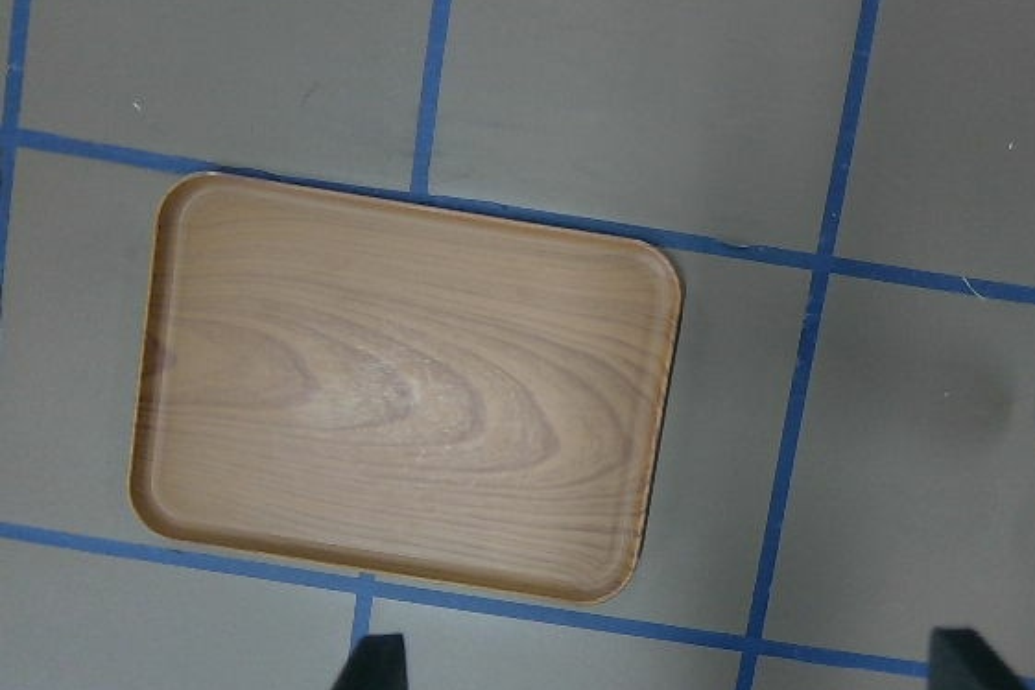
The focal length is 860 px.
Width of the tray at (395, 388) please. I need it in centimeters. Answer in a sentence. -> The physical width of the tray at (395, 388) comes out to 31.0 cm.
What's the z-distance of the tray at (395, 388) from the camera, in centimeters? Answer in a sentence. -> In camera coordinates, the tray at (395, 388) has a depth of 51.6 cm.
